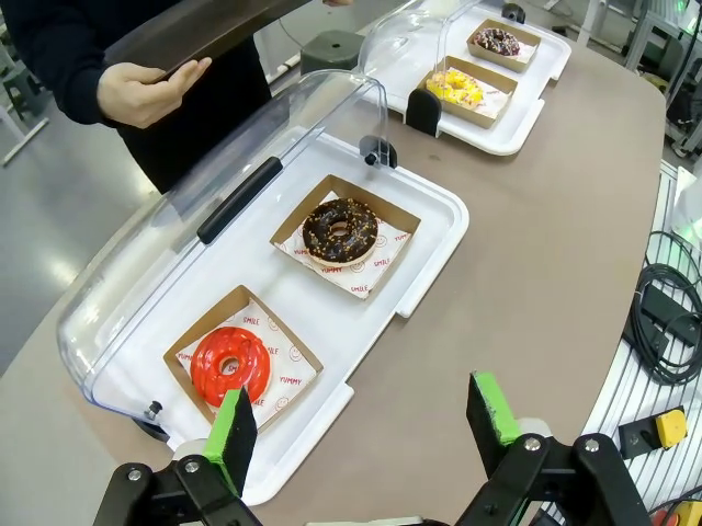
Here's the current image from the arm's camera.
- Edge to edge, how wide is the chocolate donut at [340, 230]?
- 9.1 cm.
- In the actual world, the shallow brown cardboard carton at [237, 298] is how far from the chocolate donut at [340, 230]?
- 15.0 cm.
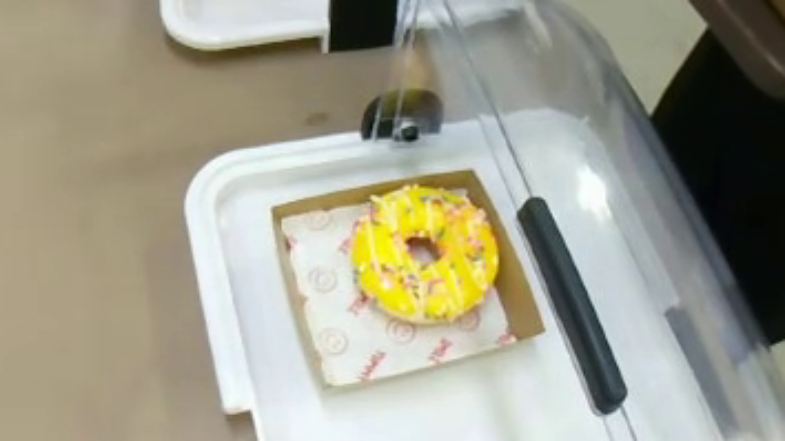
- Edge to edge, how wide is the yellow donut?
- 9.1 cm.
